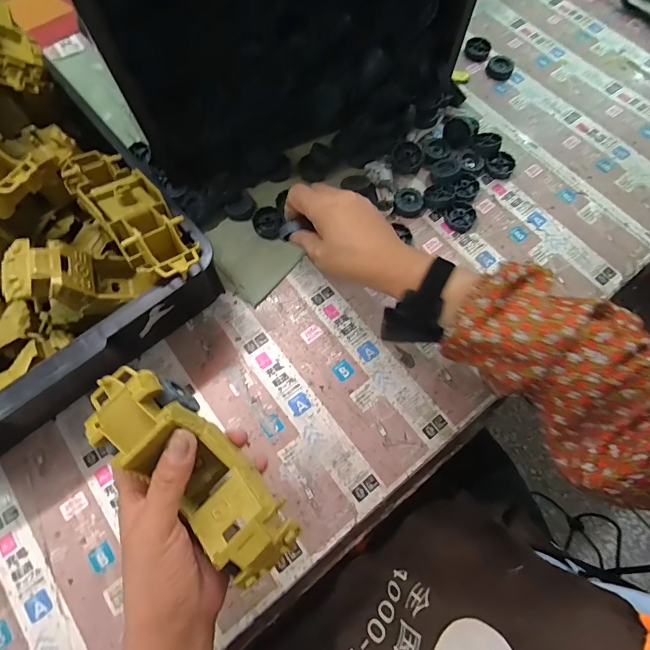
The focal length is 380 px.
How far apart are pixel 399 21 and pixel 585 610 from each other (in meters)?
0.58

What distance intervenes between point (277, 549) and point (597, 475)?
0.760 ft

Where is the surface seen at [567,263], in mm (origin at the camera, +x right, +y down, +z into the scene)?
(290, -73, 461)

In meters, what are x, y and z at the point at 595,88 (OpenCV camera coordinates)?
(0.397, -0.347, 0.565)

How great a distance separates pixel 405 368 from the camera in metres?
0.43

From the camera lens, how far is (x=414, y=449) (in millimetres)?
395

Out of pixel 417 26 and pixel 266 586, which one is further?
pixel 417 26

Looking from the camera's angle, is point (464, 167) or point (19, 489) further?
point (464, 167)

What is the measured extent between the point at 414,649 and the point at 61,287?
39.7 centimetres

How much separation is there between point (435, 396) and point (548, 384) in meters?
0.14

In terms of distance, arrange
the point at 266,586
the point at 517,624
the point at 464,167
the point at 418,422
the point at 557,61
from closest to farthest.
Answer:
1. the point at 517,624
2. the point at 266,586
3. the point at 418,422
4. the point at 464,167
5. the point at 557,61

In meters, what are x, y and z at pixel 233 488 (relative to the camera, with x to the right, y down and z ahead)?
(-0.063, 0.112, 0.264)

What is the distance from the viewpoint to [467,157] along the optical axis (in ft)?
1.68

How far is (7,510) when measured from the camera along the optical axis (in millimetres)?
365

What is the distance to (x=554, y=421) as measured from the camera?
30.9cm

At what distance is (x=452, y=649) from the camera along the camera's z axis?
250 millimetres

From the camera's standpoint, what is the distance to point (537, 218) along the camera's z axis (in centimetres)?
48.6

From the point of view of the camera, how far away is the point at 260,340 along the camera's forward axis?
0.43m

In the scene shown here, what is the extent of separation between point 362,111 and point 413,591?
1.734 ft

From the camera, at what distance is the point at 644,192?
1.580 ft

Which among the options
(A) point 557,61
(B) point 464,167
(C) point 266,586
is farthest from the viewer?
(A) point 557,61

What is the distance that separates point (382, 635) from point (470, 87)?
2.229 feet
